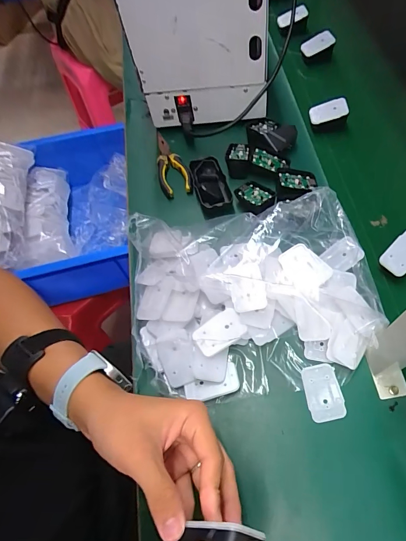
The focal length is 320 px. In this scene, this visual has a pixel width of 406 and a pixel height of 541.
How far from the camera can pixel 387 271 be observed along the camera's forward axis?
443 mm

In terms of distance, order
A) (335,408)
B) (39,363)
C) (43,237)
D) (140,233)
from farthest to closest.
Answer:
(43,237) → (140,233) → (335,408) → (39,363)

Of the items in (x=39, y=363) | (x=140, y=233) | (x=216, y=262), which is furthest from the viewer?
(x=140, y=233)

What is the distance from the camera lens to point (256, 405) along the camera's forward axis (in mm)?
385

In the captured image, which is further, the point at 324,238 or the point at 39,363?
the point at 324,238

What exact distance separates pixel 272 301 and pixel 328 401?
147 millimetres

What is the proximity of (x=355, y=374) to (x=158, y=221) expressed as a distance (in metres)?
0.35

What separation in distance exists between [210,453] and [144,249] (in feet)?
1.07

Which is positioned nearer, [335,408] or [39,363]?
[39,363]

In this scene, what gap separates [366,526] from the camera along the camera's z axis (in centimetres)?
30.2

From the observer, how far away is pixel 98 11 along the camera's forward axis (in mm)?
1148

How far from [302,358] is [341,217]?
21.1cm

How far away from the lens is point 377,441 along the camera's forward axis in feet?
1.11

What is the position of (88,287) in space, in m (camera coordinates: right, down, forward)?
(-0.248, 0.044, 0.779)

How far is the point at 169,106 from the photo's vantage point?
0.63m

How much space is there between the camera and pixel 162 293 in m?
0.46

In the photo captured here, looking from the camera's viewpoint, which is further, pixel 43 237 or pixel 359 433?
pixel 43 237

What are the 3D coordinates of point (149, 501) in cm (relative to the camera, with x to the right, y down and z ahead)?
(-3.5, 16.0, 21.6)

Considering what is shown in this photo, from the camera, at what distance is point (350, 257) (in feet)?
1.45

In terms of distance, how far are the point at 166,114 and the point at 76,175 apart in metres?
0.43

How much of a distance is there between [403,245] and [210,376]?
33.3 centimetres

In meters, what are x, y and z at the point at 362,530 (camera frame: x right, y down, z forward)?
(0.171, 0.283, 0.301)

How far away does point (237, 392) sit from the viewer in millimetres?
393
